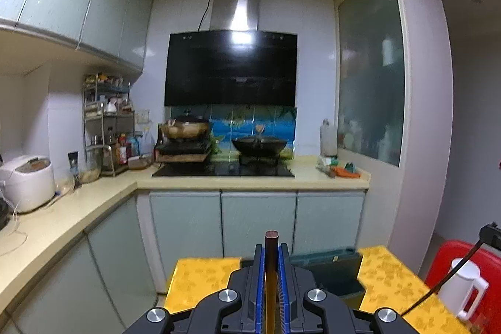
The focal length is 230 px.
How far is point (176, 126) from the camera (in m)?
1.080
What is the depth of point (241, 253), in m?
1.172
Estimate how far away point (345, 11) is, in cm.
114.2
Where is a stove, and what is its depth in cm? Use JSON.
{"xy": [246, 167], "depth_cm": 128.5}
